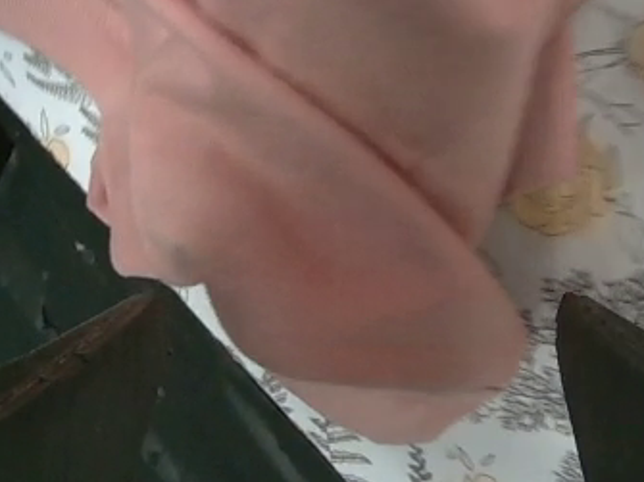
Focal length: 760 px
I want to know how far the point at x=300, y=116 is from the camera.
138 mm

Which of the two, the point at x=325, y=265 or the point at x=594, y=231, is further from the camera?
the point at x=594, y=231

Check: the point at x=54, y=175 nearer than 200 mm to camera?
no

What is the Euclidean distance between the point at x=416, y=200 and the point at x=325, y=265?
23 mm

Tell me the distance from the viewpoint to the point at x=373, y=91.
134 mm

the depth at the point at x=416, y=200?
144 mm

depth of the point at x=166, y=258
159 mm

